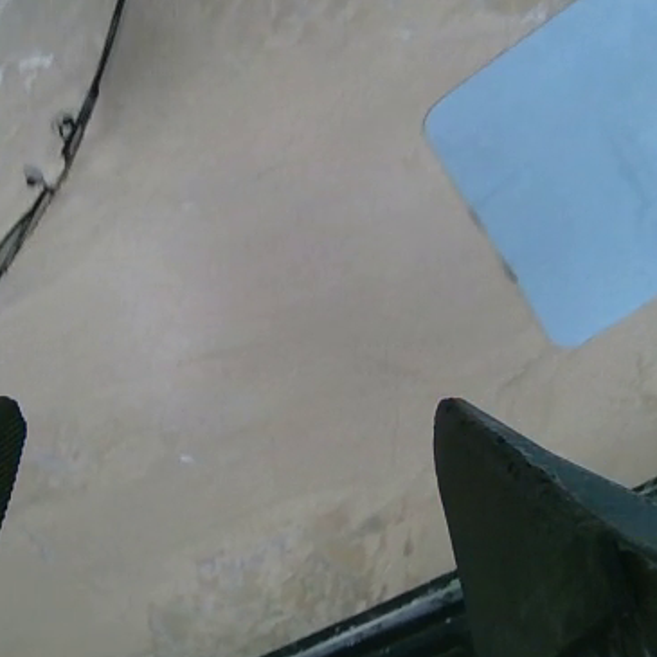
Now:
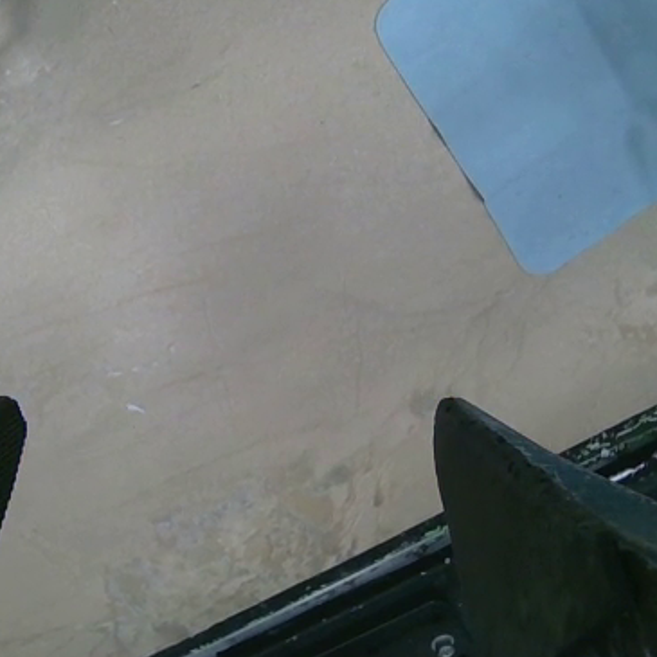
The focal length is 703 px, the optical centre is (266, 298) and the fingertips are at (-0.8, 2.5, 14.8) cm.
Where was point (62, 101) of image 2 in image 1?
[140, 187]
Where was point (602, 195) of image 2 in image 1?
[626, 277]
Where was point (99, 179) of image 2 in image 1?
[168, 255]
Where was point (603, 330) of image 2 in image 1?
[626, 398]
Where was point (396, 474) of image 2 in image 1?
[426, 526]
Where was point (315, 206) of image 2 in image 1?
[362, 282]
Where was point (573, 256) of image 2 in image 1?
[598, 331]
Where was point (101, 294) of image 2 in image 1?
[163, 356]
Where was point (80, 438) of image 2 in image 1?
[135, 484]
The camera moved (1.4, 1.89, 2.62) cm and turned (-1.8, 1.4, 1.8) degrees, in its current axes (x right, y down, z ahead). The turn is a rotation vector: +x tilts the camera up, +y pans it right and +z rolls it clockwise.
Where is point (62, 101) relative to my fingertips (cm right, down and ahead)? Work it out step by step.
In image 1: (140, 187)
Lens distortion: small
Without the rotation = (140, 187) rotated by (1.8, -1.4, -1.8) degrees = (118, 168)
Parallax in y = 168 - 101 = 67 px
Pixels from centre = 168 - 298 = -130 px
Depth = (focal length · move down - pixels from centre · move ahead) / parallax = (703 · 1.89 - (-130) · 2.62) / 67 = (1328.67 - (-340.6)) / 67 = 1669.27 / 67 = 24.9 cm
Right of the camera = (x - centre x) · depth / focal length = (62 - 266) · 24.9 / 703 = -7.2 cm
Down from the camera = (y - centre y) · depth / focal length = (101 - 298) · 24.9 / 703 = -7.0 cm
From the fingertips = (right, down, depth) - fingertips = (-7.2, -7.0, 24.9) - (-0.8, 2.5, 14.8) = (-6.4, -9.5, 10.1) cm
Between the fingers? no
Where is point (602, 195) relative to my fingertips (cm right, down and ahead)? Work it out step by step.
In image 1: (626, 277)
Lens distortion: small
Without the rotation = (626, 277) rotated by (1.8, -1.4, -1.8) degrees = (604, 244)
Parallax in y = 244 - 195 = 49 px
Pixels from centre = 244 - 298 = -54 px
Depth = (focal length · move down - pixels from centre · move ahead) / parallax = (703 · 1.89 - (-54) · 2.62) / 49 = (1328.67 - (-141.48)) / 49 = 1470.15 / 49 = 30.0 cm
Right of the camera ≈ 14.5 cm
Down from the camera ≈ -4.4 cm
From the fingertips = (right, down, depth) - fingertips = (14.5, -4.4, 30.0) - (-0.8, 2.5, 14.8) = (15.3, -6.9, 15.2) cm
Between the fingers? no
